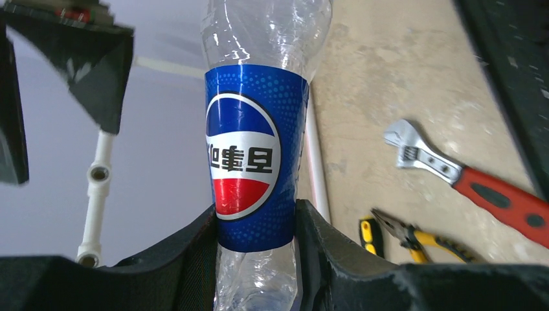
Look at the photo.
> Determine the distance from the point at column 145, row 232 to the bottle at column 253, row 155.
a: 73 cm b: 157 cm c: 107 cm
a: 73 cm
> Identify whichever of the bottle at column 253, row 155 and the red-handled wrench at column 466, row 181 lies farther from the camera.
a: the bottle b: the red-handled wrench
b: the red-handled wrench
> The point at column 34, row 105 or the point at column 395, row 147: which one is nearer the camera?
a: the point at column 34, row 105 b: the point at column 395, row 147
b: the point at column 395, row 147
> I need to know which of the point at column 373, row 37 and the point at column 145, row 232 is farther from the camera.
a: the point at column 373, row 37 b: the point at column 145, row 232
b: the point at column 145, row 232
